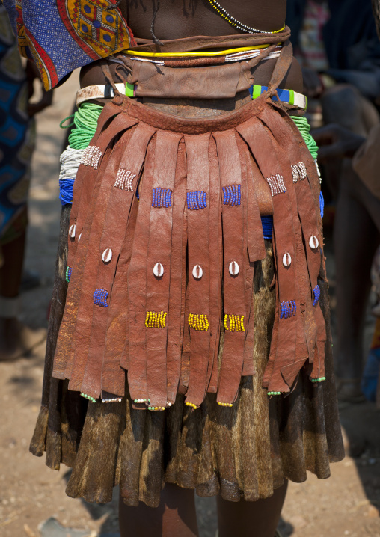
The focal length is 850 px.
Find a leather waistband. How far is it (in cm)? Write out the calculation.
Pixel: (190, 121)
Edge pixels: (112, 102), (256, 115)
Size in pixels = sqrt((256 - 112)**2 + (115 - 102)**2) = 145 px
Actual size ~ 20.7 cm
Depth = focal length * actual size / size in pixels = 850 * 20.7 / 145 = 121.3 cm
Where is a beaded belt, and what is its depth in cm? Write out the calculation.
Pixel: (132, 92)
Edge pixels: (78, 92), (305, 96)
Size in pixels = sqrt((305 - 78)**2 + (96 - 92)**2) = 227 px
Actual size ~ 33.5 cm
Depth = focal length * actual size / size in pixels = 850 * 33.5 / 227 = 125.4 cm
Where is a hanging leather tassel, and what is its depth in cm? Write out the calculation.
Pixel: (113, 251)
Edge pixels: (84, 393), (140, 123)
Size in pixels = sqrt((140 - 84)**2 + (393 - 123)**2) = 276 px
Actual size ~ 39.2 cm
Depth = focal length * actual size / size in pixels = 850 * 39.2 / 276 = 120.7 cm
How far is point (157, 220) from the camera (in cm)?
118.7
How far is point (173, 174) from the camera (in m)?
1.20
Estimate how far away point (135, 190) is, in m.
1.21
